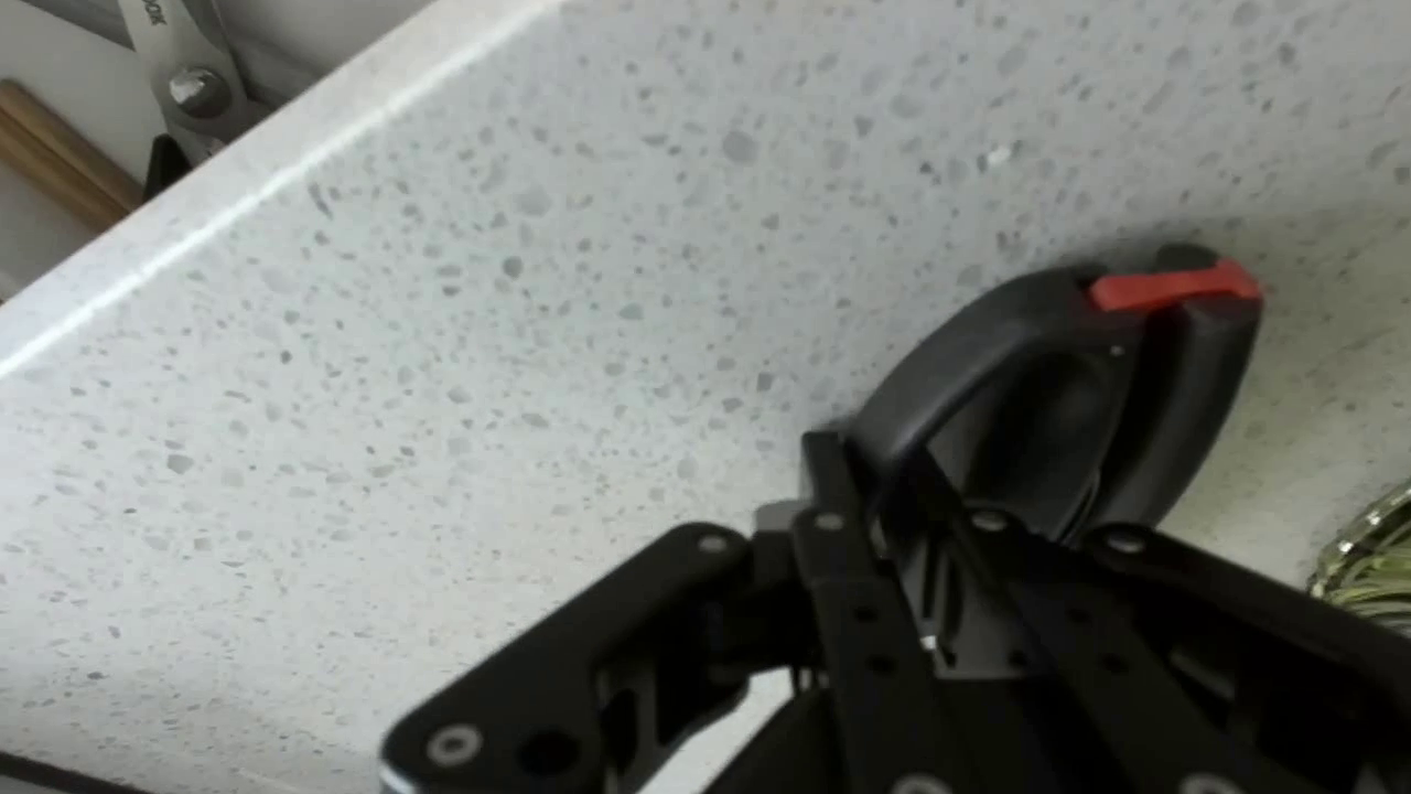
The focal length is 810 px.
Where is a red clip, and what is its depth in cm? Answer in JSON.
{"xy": [1174, 287], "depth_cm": 13.7}
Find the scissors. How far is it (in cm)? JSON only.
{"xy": [969, 338], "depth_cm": 14.4}
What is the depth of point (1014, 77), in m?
0.121
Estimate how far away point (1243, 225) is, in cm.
14.7
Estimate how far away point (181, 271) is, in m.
0.125
